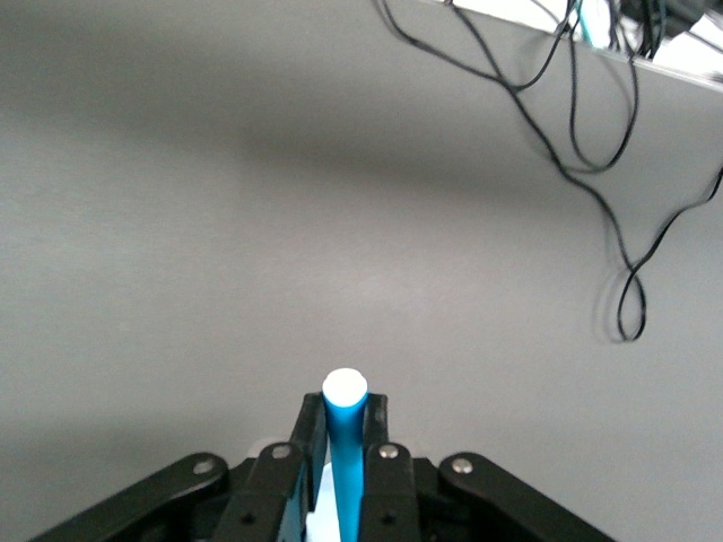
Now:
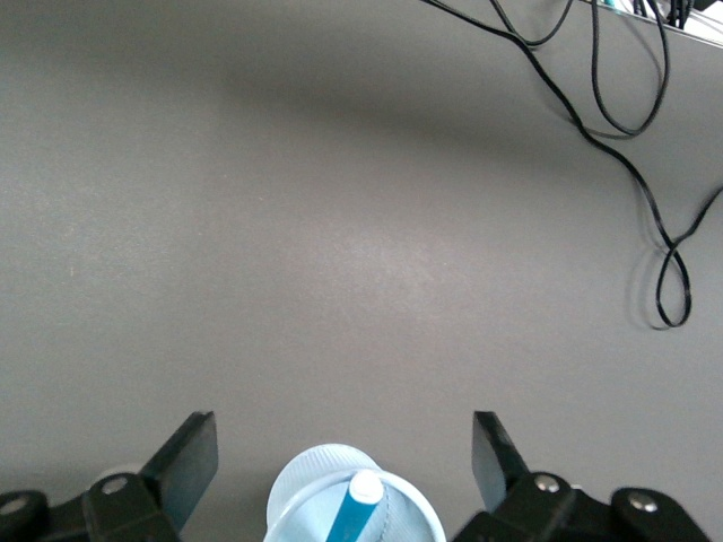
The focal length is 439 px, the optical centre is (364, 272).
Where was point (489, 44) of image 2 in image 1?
[479, 87]
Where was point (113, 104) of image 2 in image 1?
[145, 161]
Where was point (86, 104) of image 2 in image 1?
[121, 162]
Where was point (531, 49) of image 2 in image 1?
[517, 92]
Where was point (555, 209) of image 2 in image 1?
[533, 241]
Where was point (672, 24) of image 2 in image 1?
[644, 56]
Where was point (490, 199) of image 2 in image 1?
[478, 234]
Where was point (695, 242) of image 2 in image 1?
[652, 263]
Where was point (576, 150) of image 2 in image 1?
[554, 186]
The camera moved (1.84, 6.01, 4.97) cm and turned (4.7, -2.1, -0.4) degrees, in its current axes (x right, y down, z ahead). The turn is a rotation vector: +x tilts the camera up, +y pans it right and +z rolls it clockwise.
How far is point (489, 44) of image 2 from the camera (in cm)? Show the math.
Same point in image 1: (479, 87)
Lens distortion: small
Without the rotation = (479, 87) rotated by (-4.7, 2.1, 0.4) degrees = (494, 127)
Parallax in y = 127 - 44 = 83 px
Pixels from centre = 127 - 272 = -145 px
Depth = (focal length * move down - pixels from centre * move ahead) / parallax = (439 * 6.01 - (-145) * 4.97) / 83 = (2638.39 - (-720.65)) / 83 = 3359.04 / 83 = 40.5 cm
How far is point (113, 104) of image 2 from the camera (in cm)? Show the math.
Same point in image 1: (145, 161)
Lens distortion: small
Without the rotation = (145, 161) rotated by (-4.7, 2.1, 0.4) degrees = (169, 199)
Parallax in y = 199 - 104 = 95 px
Pixels from centre = 199 - 272 = -73 px
Depth = (focal length * move down - pixels from centre * move ahead) / parallax = (439 * 6.01 - (-73) * 4.97) / 95 = (2638.39 - (-362.81)) / 95 = 3001.2 / 95 = 31.6 cm
